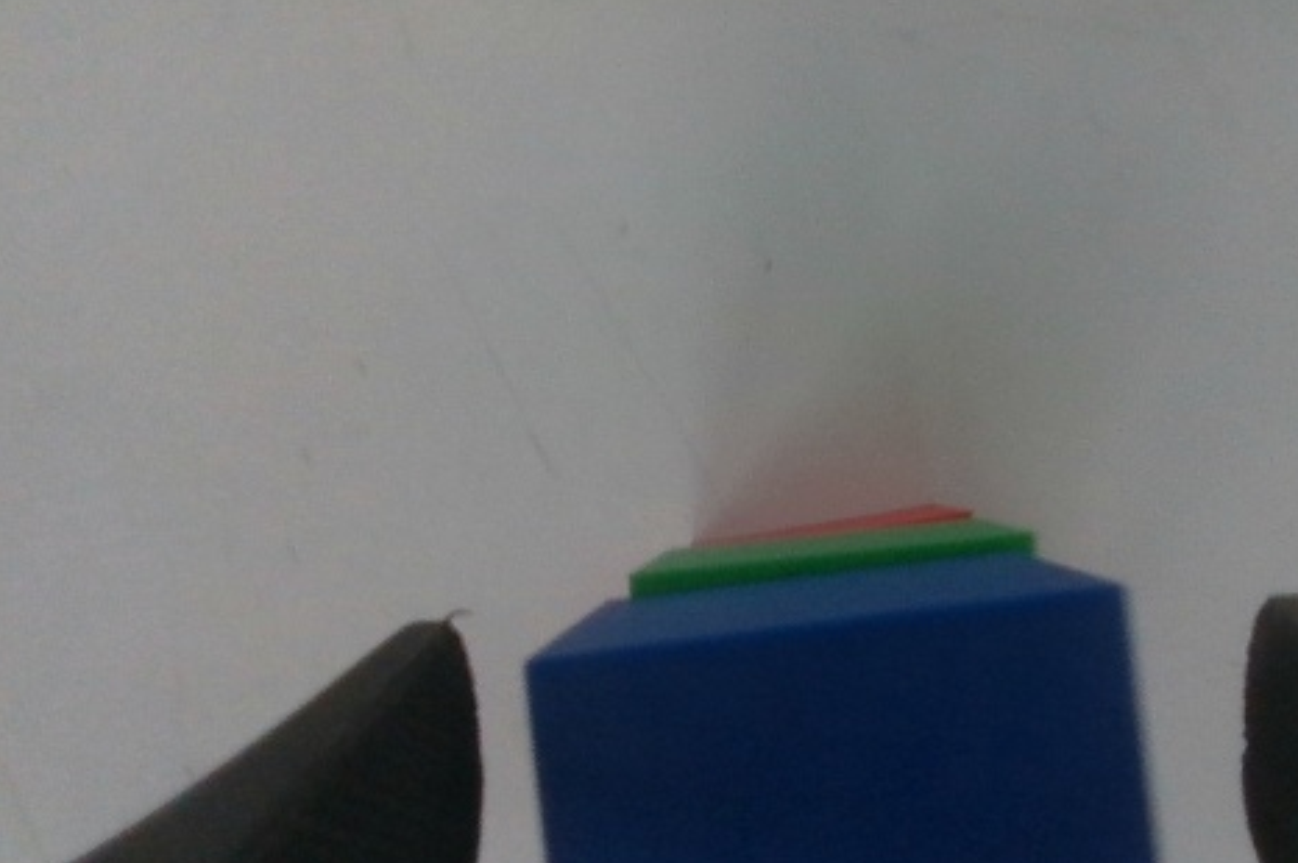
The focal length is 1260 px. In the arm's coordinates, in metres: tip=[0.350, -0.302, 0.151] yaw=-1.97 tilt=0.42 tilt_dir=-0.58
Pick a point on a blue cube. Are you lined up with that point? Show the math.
Blue cube: at (862, 725)
Spot straight below the gripper: (855, 693)
Offset right in the image ≈ 0.000 m
Offset up in the image ≈ -0.003 m
Image right, in the arm's axes = (cos(yaw), sin(yaw)) = (cos(-1.97), sin(-1.97)) = (-0.389, -0.921)
Image up, in the arm's axes = (-sin(yaw), cos(yaw)) = (0.921, -0.389)
Move = offset right * image right + offset up * image up = 0.000 * (-0.389, -0.921) + (-0.003) * (0.921, -0.389) = (-0.003, 0.001) m
New position = tip + move = (0.350, -0.302) + (-0.003, 0.001) = (0.347, -0.301) m
Distance to move = sqrt((-0.003)^2 + 0.001^2) = 0.003 m
Lined up (within 0.02 m)? 0.003 < 0.02, so yes
